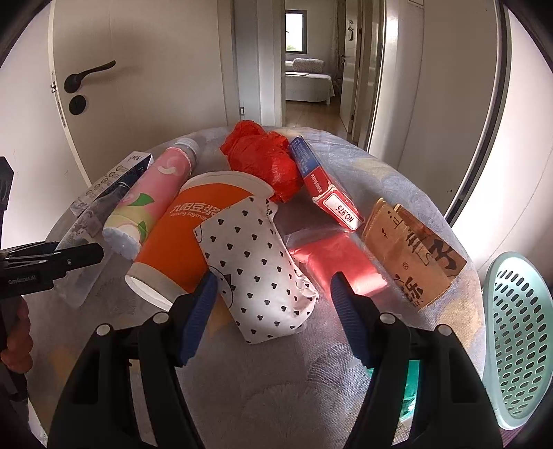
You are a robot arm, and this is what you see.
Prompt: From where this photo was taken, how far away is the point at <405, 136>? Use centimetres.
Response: about 86.9 cm

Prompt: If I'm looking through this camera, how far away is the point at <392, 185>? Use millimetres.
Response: about 227 mm

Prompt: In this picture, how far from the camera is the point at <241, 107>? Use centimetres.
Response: about 210.2 cm

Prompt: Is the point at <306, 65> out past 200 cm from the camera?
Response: yes

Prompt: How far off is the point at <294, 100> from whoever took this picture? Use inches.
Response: about 129.6 in

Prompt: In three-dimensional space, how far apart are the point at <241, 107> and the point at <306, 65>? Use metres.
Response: about 2.547 m

